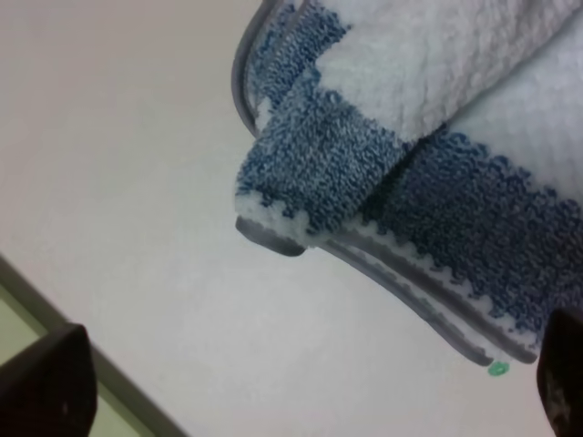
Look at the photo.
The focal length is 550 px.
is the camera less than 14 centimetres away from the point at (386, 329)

No

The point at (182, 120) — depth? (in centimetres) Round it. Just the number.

28

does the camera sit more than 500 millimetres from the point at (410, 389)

No

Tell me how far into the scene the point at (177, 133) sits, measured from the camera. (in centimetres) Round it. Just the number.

29

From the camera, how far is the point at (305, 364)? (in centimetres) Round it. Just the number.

27

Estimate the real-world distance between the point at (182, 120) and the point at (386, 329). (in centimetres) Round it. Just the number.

14

